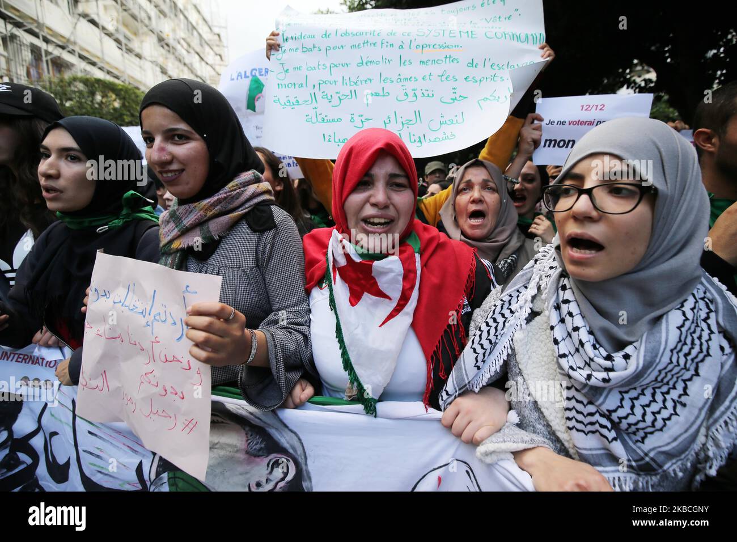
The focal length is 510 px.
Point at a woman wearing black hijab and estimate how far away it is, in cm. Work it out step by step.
Pixel: (228, 242)
Endpoints: (176, 79), (279, 404)
Apparent size = sqrt((279 - 176)^2 + (404 - 79)^2) = 341 px
True size ≈ 60.2 cm
Depth = focal length * true size / apparent size = 510 * 60.2 / 341 = 90.0 cm
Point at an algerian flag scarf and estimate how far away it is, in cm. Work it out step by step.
Pixel: (371, 313)
Endpoints: (366, 413), (373, 255)
Apparent size = sqrt((373 - 366)^2 + (413 - 255)^2) = 158 px
True size ≈ 26.3 cm
Depth = focal length * true size / apparent size = 510 * 26.3 / 158 = 84.9 cm
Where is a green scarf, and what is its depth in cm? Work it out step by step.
Pixel: (113, 219)
Endpoints: (65, 223), (152, 207)
Apparent size = sqrt((152 - 65)^2 + (223 - 207)^2) = 88 px
True size ≈ 18.4 cm
Depth = focal length * true size / apparent size = 510 * 18.4 / 88 = 106.6 cm
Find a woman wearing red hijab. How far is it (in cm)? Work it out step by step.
Pixel: (391, 292)
Endpoints: (354, 137), (457, 436)
Apparent size = sqrt((457 - 354)^2 + (436 - 137)^2) = 316 px
True size ≈ 53.5 cm
Depth = focal length * true size / apparent size = 510 * 53.5 / 316 = 86.3 cm
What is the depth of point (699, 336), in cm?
71.2
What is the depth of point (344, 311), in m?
0.84
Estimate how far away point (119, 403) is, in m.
0.84
